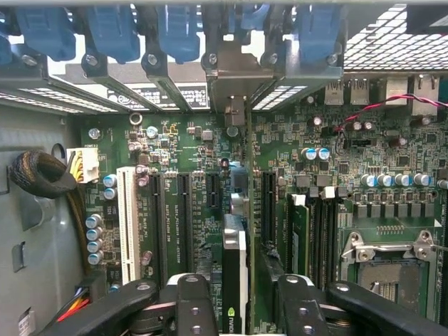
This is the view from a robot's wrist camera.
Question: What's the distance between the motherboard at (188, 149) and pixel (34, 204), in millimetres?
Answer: Approximately 101 mm.

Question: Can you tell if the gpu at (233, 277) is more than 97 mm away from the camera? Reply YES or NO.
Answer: YES.

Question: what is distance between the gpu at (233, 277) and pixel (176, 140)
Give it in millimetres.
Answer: Approximately 108 mm.

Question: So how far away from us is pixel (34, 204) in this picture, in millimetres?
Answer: Approximately 158 mm.

